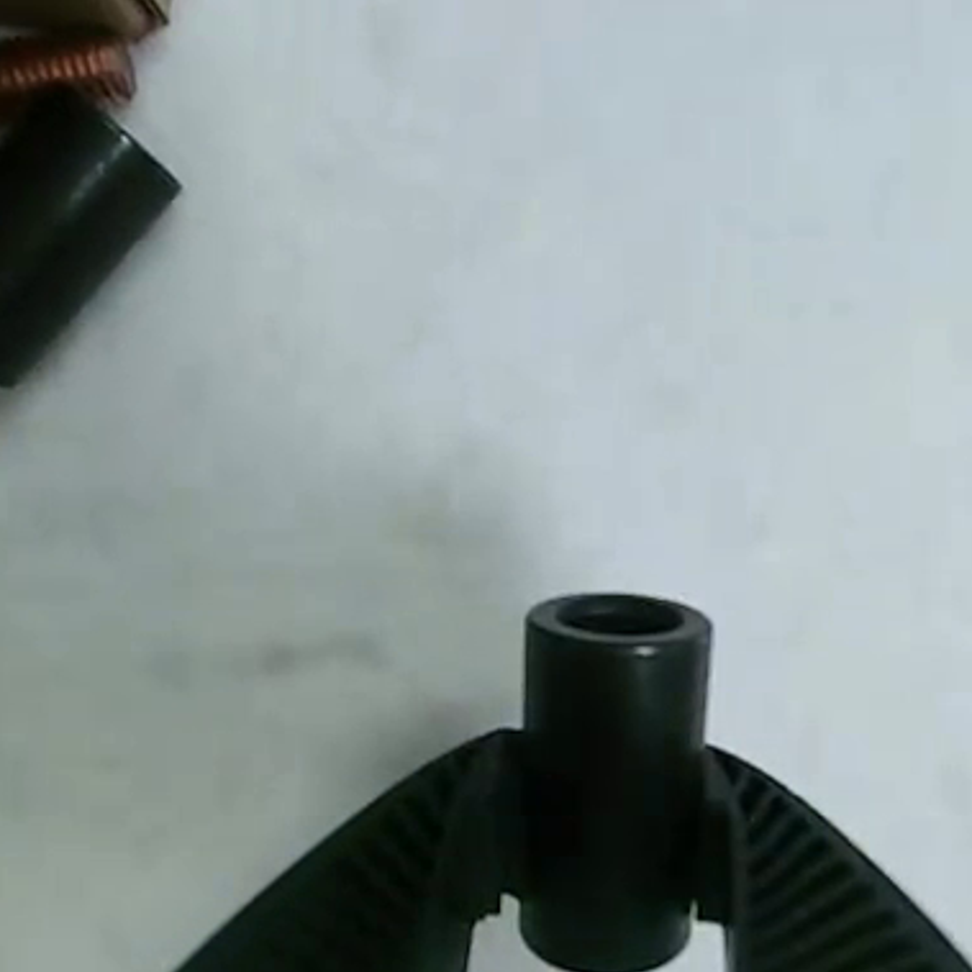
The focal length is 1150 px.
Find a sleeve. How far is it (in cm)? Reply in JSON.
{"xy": [616, 675], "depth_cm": 11.9}
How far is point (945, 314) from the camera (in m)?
0.16
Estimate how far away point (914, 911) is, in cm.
10.4
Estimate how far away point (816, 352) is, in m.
0.16
